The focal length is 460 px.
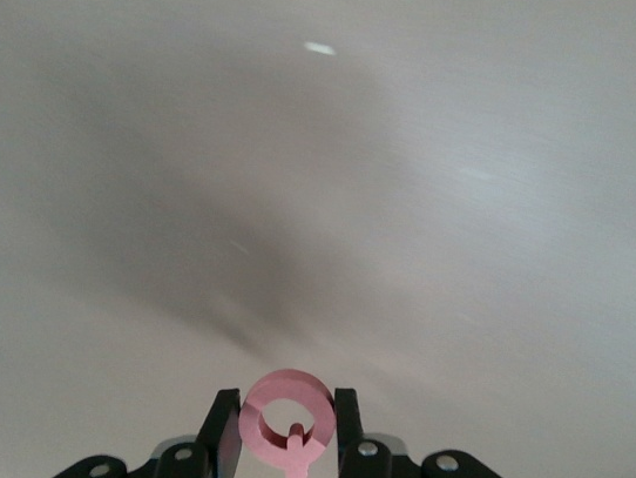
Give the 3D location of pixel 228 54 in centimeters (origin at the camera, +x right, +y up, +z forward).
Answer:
(-3.6, 7.3, 18.1)

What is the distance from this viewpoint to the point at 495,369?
21.1 cm

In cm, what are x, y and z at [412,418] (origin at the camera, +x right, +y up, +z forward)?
(4.6, -8.8, 22.0)

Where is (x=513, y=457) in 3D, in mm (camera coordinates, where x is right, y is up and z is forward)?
(98, -109, 224)

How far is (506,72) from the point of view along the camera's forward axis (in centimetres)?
17.8

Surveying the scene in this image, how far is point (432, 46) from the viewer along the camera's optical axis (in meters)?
0.177

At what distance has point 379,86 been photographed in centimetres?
18.1

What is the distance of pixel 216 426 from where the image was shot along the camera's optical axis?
0.130 m

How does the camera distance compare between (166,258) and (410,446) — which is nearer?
(166,258)

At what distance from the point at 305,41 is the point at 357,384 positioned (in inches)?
6.05

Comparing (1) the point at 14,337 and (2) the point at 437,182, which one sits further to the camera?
(1) the point at 14,337

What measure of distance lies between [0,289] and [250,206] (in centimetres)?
12.8

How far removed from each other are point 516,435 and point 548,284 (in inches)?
3.11

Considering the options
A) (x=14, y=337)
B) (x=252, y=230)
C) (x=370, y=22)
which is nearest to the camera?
(x=370, y=22)

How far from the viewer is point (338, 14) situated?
0.175 m

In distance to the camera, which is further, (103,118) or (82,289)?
(82,289)

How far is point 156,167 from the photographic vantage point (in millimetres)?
194

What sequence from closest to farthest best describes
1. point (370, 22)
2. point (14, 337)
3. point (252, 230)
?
point (370, 22), point (252, 230), point (14, 337)

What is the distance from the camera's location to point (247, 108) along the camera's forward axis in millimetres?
186

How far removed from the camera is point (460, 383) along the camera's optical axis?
214 mm

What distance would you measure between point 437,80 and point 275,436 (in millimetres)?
146

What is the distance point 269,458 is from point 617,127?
183mm

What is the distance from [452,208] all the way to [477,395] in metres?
0.092
